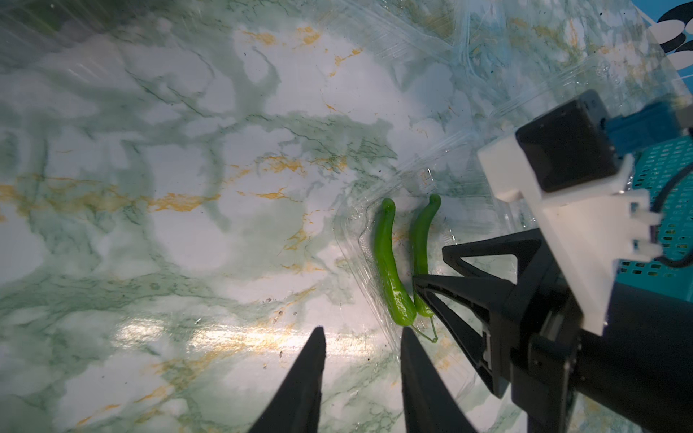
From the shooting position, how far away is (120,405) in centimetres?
14.8

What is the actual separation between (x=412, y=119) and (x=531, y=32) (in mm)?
205

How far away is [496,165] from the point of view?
0.388ft

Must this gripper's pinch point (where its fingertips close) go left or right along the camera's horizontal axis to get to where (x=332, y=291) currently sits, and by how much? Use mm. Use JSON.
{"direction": "left", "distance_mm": 21}

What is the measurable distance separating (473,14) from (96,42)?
30.4cm

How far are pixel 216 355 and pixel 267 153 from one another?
13.7cm

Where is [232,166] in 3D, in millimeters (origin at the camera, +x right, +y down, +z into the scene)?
(-86, -24, 167)

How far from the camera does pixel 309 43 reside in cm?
18.4

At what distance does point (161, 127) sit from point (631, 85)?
63.7 cm

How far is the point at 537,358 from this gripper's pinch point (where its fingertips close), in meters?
0.082

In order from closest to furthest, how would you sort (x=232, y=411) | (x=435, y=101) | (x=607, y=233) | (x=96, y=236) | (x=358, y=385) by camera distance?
(x=607, y=233) → (x=96, y=236) → (x=232, y=411) → (x=358, y=385) → (x=435, y=101)

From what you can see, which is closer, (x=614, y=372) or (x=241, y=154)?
(x=614, y=372)

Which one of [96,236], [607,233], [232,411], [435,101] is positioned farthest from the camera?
[435,101]

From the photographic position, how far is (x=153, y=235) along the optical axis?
151 mm

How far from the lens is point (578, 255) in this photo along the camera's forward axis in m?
0.106

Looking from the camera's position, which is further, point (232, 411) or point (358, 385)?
point (358, 385)

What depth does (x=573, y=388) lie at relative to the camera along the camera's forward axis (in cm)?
11.2

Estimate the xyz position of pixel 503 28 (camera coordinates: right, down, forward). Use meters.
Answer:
(0.161, -0.182, 0.268)

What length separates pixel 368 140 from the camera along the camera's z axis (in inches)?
8.15

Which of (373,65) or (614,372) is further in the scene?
(373,65)

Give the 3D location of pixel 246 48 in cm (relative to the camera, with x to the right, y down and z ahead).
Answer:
(-7.7, -10.0, 16.7)

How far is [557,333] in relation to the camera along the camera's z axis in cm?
11.1

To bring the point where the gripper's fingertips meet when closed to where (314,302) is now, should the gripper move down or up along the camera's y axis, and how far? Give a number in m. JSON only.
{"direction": "down", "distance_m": 0.024}

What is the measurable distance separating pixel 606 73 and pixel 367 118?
1.360 feet

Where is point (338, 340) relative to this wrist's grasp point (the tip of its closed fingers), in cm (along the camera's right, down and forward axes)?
(-1.7, 5.7, 10.9)

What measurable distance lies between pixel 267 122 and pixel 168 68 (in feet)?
0.206

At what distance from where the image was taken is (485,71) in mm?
259
